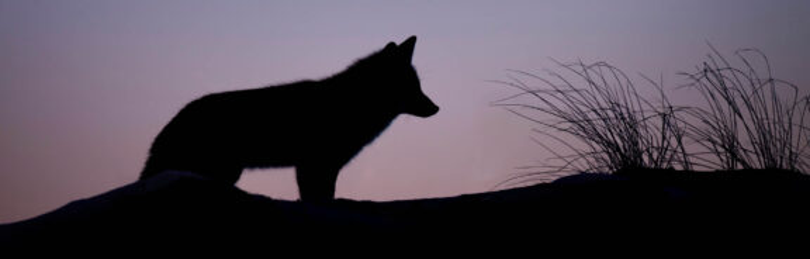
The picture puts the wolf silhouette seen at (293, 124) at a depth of 2.34m.
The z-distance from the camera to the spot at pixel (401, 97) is 2.61m.
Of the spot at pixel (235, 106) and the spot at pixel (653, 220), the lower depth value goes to the spot at pixel (653, 220).
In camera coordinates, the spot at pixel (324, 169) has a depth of 2.38m.
